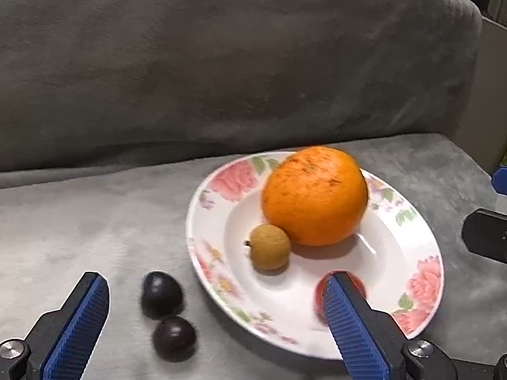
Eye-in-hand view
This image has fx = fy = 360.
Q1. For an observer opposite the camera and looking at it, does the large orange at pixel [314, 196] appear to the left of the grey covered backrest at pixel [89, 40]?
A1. Yes.

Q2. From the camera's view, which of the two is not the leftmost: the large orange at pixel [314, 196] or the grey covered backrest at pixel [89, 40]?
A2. The large orange.

